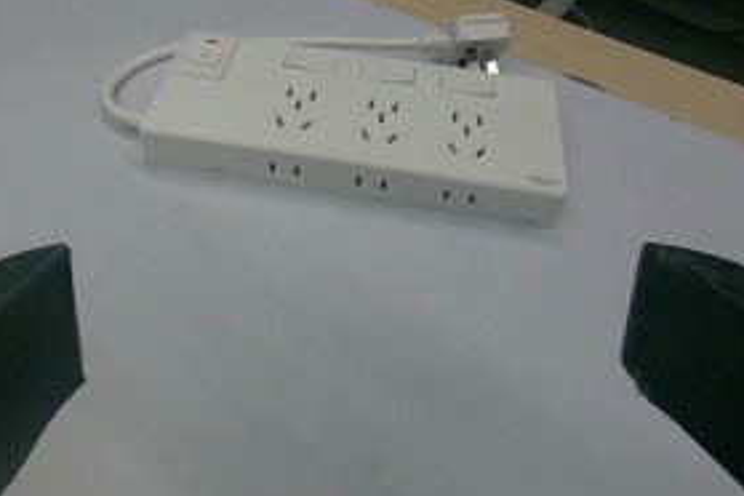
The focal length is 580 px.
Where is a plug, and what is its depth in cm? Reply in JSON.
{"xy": [478, 30], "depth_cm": 33.5}
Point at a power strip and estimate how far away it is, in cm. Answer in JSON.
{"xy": [380, 129], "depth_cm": 29.5}
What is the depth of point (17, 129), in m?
0.325
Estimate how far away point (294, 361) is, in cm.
24.5
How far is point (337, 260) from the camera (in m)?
0.276
